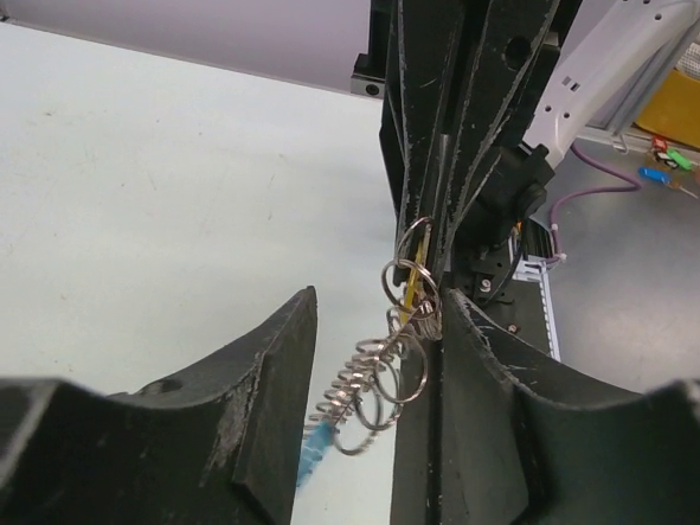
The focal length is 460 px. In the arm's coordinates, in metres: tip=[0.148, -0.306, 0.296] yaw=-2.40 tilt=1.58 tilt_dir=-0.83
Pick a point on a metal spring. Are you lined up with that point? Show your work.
Metal spring: at (417, 322)
Where the gripper would land if lowered straight down: (320, 496)
Offset right in the image ≈ 0.015 m
Offset up in the image ≈ -0.003 m
Image right, in the arm's axes = (cos(yaw), sin(yaw)) = (cos(-2.40), sin(-2.40)) = (-0.737, -0.675)
Image up, in the arm's axes = (-sin(yaw), cos(yaw)) = (0.675, -0.737)
Move = offset right · image right + offset up · image up = 0.015 · (-0.737, -0.675) + (-0.003) · (0.675, -0.737) = (-0.013, -0.008) m
Target = tip + move = (0.148, -0.306) + (-0.013, -0.008) = (0.135, -0.314) m
Distance to move = √((-0.013)² + (-0.008)²) = 0.015 m
Lined up (within 0.02 m)? 0.015 < 0.02, so yes
